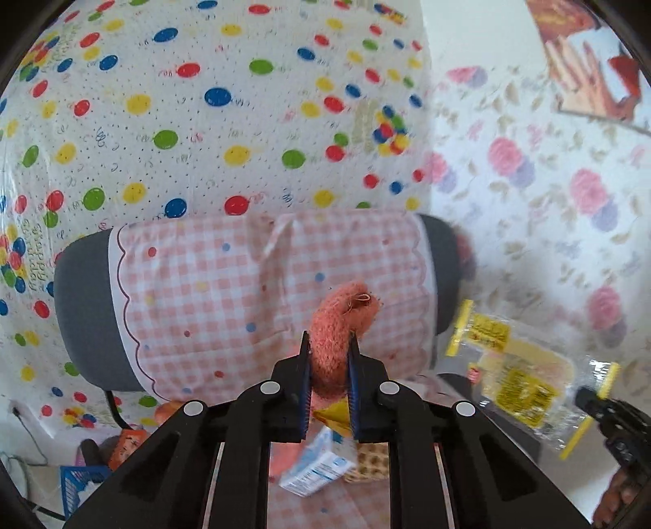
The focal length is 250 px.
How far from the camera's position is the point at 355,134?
0.542m

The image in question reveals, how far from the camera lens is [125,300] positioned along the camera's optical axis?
29.2cm

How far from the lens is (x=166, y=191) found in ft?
1.245

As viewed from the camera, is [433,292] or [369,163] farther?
[369,163]

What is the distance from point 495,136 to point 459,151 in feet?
0.430

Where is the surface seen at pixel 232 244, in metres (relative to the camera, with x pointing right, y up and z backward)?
(-0.137, 0.047, -0.342)

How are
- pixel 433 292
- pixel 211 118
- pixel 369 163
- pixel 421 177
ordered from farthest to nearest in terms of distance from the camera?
pixel 421 177 → pixel 369 163 → pixel 433 292 → pixel 211 118

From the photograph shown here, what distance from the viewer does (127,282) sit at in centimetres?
29.4

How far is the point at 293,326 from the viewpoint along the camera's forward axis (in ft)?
1.280

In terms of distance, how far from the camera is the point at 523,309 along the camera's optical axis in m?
0.522

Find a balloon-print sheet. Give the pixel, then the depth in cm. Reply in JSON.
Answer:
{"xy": [195, 102], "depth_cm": 34.3}

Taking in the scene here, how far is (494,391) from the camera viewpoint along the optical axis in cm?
22.0

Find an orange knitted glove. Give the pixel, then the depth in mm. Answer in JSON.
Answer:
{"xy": [342, 322], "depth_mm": 109}

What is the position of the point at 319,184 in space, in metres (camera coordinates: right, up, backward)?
(-0.019, 0.209, -0.542)

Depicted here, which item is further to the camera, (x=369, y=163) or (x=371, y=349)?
(x=369, y=163)

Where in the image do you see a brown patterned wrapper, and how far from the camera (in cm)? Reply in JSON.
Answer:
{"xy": [368, 462], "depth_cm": 25.3}

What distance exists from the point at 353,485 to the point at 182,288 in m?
0.378

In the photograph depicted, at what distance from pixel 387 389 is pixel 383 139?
0.667 m

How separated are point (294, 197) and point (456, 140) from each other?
1.730 feet

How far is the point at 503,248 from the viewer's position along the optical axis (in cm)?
55.7
